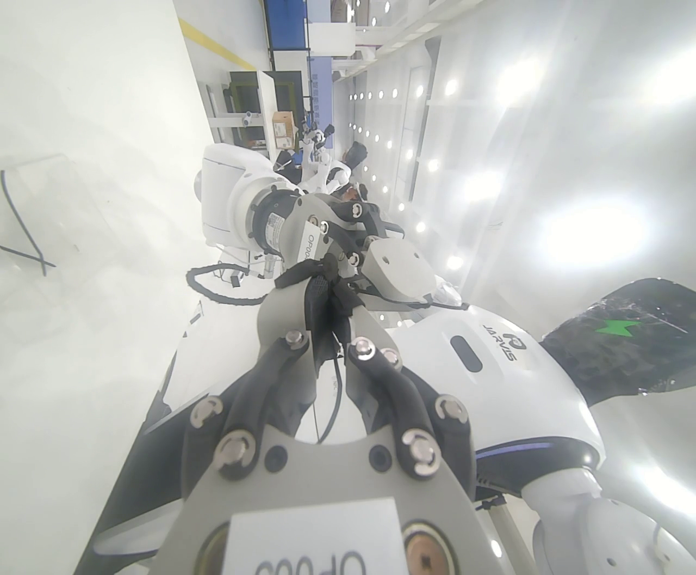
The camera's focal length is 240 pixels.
viewer distance to the point at (487,340): 15.6 inches
the point at (326,101) z-depth: 222.0 inches
nearest to cam (the point at (497,299)|the point at (319,313)): the point at (319,313)
the point at (399,213) distance from lens: 242.1 inches
the point at (116,158) observed depth: 12.4 inches
distance from the point at (319,313) to the point at (116,158): 15.0 inches
